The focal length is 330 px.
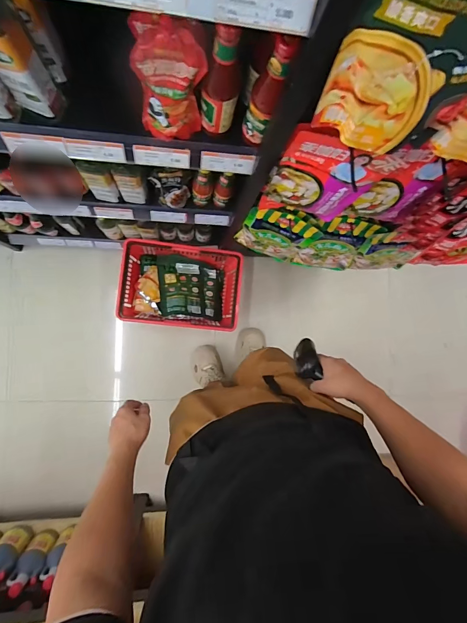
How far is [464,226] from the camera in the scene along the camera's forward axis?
59.2 centimetres

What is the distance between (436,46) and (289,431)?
0.468 m

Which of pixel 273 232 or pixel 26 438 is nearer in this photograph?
pixel 273 232

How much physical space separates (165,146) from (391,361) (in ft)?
4.333

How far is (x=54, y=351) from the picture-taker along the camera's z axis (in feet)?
6.129

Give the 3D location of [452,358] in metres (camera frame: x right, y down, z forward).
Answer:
(1.053, 0.225, 1.574)

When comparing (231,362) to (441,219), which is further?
(231,362)

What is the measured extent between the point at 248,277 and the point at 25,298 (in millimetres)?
1172

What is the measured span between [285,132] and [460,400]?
5.458ft

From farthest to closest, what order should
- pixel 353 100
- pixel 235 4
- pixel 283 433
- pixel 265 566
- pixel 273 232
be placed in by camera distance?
pixel 273 232
pixel 283 433
pixel 353 100
pixel 235 4
pixel 265 566

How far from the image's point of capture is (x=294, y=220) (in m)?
0.782

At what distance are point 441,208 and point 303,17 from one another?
0.455 m

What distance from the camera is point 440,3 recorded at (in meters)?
0.284

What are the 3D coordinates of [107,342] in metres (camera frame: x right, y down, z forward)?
(-0.879, 0.215, 2.280)

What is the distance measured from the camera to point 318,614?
7.79 inches

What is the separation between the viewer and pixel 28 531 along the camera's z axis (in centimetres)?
102.9

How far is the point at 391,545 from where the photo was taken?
25.0cm

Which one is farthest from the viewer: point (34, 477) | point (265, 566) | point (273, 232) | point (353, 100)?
point (34, 477)

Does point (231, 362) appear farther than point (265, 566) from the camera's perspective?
Yes

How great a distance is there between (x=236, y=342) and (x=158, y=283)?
401 millimetres

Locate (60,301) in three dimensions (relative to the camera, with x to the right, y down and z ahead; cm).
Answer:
(-97.8, -5.5, 185.9)

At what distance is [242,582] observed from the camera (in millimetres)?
229

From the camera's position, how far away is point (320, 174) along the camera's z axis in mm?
556
